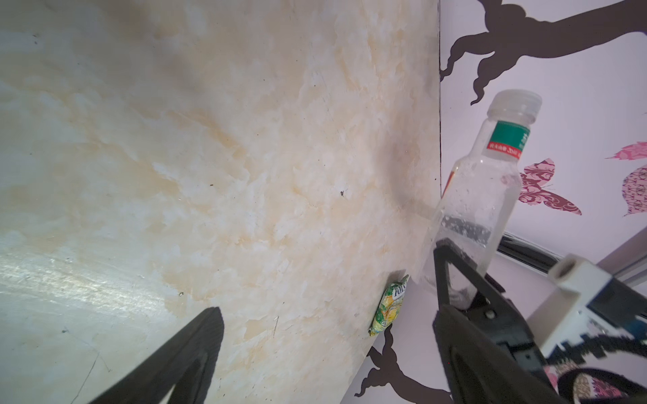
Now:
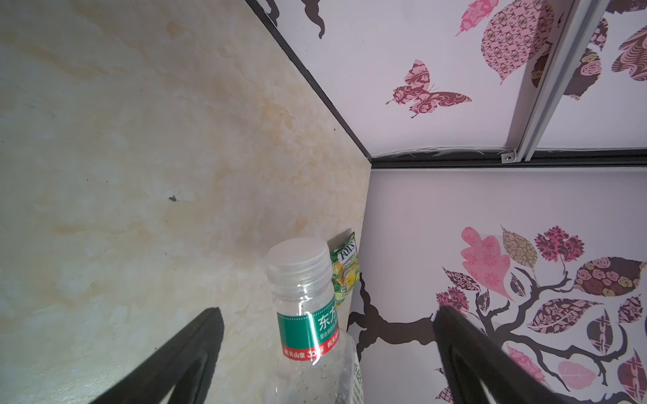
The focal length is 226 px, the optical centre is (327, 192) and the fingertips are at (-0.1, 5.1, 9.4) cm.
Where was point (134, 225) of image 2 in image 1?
[319, 203]
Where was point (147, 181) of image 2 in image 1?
[338, 174]
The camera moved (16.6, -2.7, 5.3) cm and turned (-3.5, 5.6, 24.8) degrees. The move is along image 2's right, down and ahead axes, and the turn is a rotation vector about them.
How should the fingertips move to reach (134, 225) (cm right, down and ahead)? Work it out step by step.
Match in image 1: (319, 203)
Lens distortion: small
Corrected for the turn = (319, 203) rotated by (3.5, -5.6, -24.8) degrees = (300, 197)
Shift in x = 300 - 134 = 166 px
Pixels from centre = 300 - 327 = -27 px
Depth = (focal length × move right - pixels from centre × move ahead) / shift = (226 × 16.6 - (-27) × 5.3) / 166 = (3751.6 - (-143.1)) / 166 = 3894.7 / 166 = 23.5 cm
Right of the camera ≈ -20.1 cm
Down from the camera ≈ 3.2 cm
From the fingertips = (right, down, depth) - fingertips = (-20.1, 3.2, 23.5) - (-0.1, 5.1, 9.4) = (-20.0, -1.9, 14.1) cm
If I closed now, would that point be between the fingertips? no
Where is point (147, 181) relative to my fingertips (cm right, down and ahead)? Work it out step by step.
Match in image 1: (338, 174)
Lens distortion: small
Corrected for the turn = (338, 174) rotated by (3.5, -5.6, -24.8) degrees = (305, 162)
Shift in x = 305 - 147 = 158 px
Pixels from centre = 305 - 327 = -22 px
Depth = (focal length × move right - pixels from centre × move ahead) / shift = (226 × 16.6 - (-22) × 5.3) / 158 = (3751.6 - (-116.6)) / 158 = 3868.2 / 158 = 24.5 cm
Right of the camera = (x - centre x) × depth / focal length = (147 - 327) × 24.5 / 226 = -19.5 cm
Down from the camera = (y - centre y) × depth / focal length = (181 - 192) × 24.5 / 226 = -1.2 cm
From the fingertips = (right, down, depth) - fingertips = (-19.5, -1.2, 24.5) - (-0.1, 5.1, 9.4) = (-19.4, -6.3, 15.1) cm
If I closed now, would that point be between the fingertips? no
